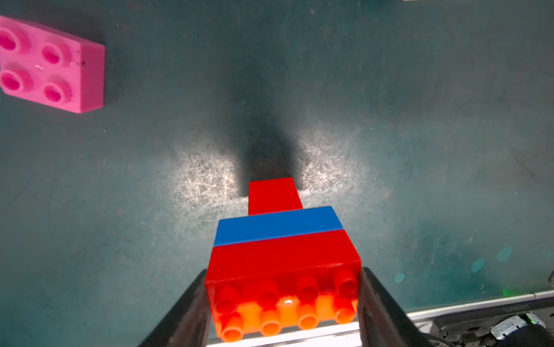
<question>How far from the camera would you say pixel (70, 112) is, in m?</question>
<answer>0.120 m</answer>
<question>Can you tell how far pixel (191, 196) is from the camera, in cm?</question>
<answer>14.6 cm</answer>
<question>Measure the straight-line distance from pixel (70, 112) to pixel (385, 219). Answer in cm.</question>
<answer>21.9 cm</answer>
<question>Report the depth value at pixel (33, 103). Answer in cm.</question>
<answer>11.6 cm</answer>
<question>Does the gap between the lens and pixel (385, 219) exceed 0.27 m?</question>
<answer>no</answer>
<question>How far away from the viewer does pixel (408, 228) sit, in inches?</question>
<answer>6.9 in</answer>
